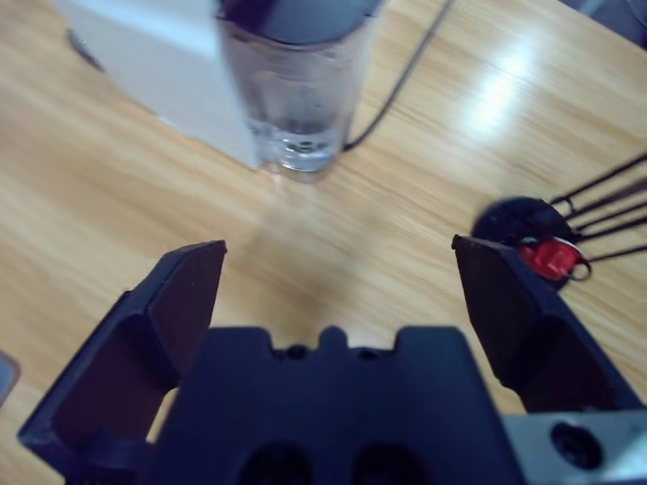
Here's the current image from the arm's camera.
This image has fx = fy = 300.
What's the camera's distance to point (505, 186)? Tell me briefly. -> Estimated at 0.330 m.
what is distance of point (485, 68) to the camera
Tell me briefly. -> Depth: 0.359 m.
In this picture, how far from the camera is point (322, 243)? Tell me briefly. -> 0.306 m.
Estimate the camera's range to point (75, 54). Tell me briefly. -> Roughly 0.332 m.
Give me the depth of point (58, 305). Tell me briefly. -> Close to 0.278 m.
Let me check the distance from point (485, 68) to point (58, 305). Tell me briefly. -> I'd say 0.527 m.
